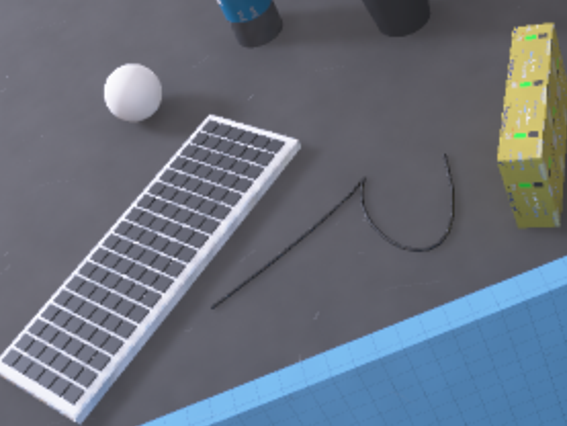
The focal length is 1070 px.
<question>Between the box near (535,128) and the keyboard near (144,267), which is at greater depth?
a) the box
b) the keyboard</question>
<answer>b</answer>
<question>If I'm looking through this camera, how far away is point (80,334)?
a) 104 cm
b) 217 cm
c) 957 cm
d) 456 cm</question>
<answer>a</answer>
<question>Compute the depth of point (132,269) in camera coordinates.
a) 155 cm
b) 74 cm
c) 226 cm
d) 107 cm</question>
<answer>d</answer>
<question>At what distance from the camera does point (242,197) appear?
a) 109 cm
b) 51 cm</question>
<answer>a</answer>
<question>Find which of point (187,240) and point (7,193) lies farther from the camera.
a) point (187,240)
b) point (7,193)</question>
<answer>b</answer>
<question>what depth is point (205,259) at
a) 105 cm
b) 49 cm</question>
<answer>a</answer>
<question>How far from the camera would you say point (72,377) is?
a) 220 cm
b) 100 cm
c) 46 cm
d) 21 cm</question>
<answer>b</answer>
<question>I'm wondering how far the keyboard near (144,267) is from point (187,240). Report lengths in cm. Roughly is fine.</question>
<answer>5 cm</answer>
